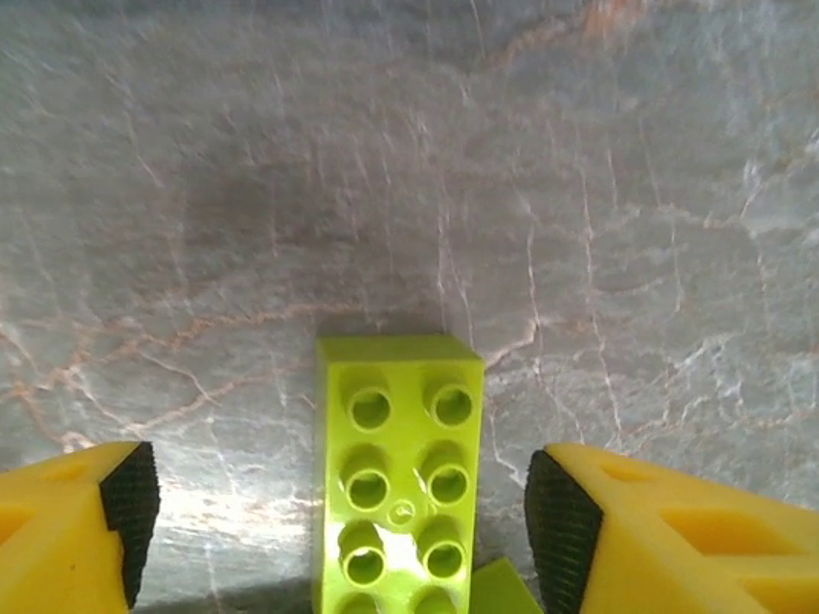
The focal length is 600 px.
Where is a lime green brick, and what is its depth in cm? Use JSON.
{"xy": [401, 396], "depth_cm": 11.8}
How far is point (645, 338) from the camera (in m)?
0.14
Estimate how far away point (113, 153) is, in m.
0.12
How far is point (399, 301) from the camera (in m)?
0.13
